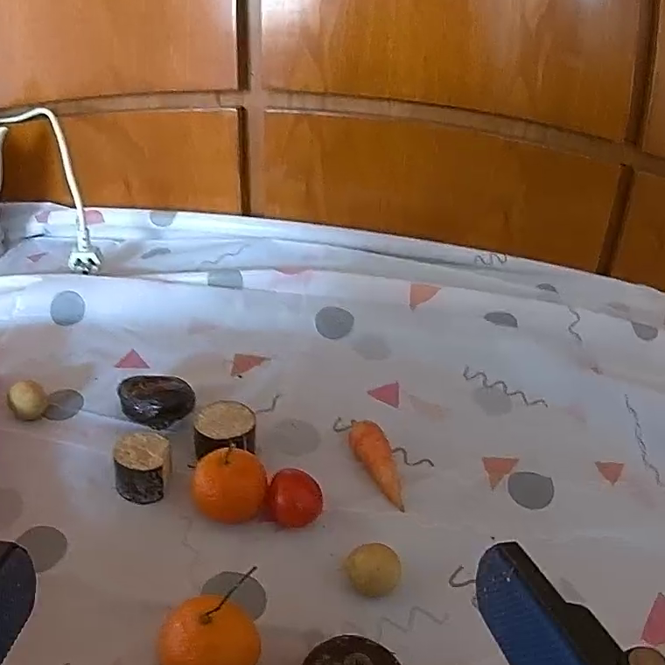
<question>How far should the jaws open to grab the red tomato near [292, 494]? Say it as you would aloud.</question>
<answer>Three centimetres</answer>
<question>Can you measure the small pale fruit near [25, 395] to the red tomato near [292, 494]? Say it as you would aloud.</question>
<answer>Eighteen centimetres</answer>
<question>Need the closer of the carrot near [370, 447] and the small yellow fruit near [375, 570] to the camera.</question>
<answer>The small yellow fruit</answer>
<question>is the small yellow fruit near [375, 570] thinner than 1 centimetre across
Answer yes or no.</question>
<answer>No</answer>
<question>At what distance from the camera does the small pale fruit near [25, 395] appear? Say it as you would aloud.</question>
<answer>Thirty-three centimetres</answer>
